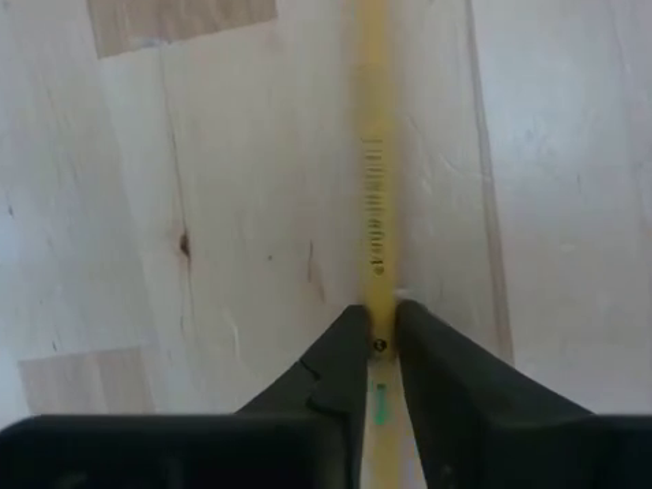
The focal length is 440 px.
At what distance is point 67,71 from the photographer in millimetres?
95

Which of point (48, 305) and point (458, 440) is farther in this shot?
point (48, 305)

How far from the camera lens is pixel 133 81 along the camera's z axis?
3.67 inches

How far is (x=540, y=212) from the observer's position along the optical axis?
0.087m

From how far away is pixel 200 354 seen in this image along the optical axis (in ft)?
0.337

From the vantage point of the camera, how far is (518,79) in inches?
3.27

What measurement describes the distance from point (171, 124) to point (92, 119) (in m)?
0.018

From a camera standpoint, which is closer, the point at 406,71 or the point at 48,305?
the point at 406,71

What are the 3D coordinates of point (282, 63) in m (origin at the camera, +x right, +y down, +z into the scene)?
(-0.009, -0.036, 0.088)

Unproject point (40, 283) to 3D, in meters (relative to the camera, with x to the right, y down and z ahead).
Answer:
(-0.067, 0.009, 0.105)

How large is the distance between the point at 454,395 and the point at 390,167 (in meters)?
0.044

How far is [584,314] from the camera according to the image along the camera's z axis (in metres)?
0.089

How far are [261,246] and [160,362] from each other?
0.038 m

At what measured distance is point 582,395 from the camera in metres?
0.092

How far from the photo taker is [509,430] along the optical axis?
0.052 meters

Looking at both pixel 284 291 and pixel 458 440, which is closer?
pixel 458 440

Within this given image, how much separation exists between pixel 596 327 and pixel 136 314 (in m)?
0.101

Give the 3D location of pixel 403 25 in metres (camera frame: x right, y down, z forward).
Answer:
(0.015, -0.042, 0.084)

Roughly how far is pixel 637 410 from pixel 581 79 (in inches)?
2.75

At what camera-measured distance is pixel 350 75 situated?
8.7 centimetres
